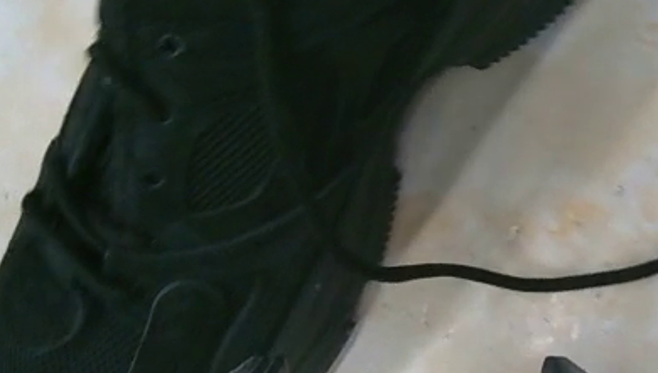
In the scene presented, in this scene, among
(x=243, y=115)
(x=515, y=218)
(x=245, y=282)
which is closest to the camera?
(x=243, y=115)

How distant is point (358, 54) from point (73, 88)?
0.167 m

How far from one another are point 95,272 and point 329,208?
0.057 metres

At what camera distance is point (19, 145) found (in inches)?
11.93

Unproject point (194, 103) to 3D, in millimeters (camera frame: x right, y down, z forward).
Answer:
(-27, -16, 158)

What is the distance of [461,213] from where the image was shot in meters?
0.222

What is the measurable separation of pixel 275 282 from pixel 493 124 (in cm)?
8.5

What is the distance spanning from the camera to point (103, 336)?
7.22 inches

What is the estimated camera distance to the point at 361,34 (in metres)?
0.162

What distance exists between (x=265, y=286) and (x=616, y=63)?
0.392ft

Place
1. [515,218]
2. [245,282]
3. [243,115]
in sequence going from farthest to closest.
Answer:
[515,218]
[245,282]
[243,115]

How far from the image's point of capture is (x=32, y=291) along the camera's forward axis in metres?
0.190

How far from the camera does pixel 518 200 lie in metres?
0.215

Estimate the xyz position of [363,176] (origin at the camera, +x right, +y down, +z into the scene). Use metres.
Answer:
(0.009, -0.002, 0.192)

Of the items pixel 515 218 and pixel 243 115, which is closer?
pixel 243 115

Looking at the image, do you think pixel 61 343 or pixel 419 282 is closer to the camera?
pixel 61 343

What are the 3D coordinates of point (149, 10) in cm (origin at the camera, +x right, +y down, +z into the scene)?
(-3.4, -3.3, 15.0)

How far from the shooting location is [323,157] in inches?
6.83

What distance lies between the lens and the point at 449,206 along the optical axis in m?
0.224

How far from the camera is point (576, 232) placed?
8.10 inches

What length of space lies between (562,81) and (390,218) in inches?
2.60

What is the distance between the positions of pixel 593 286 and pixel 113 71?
13.5cm

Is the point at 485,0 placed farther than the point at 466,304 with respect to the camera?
No
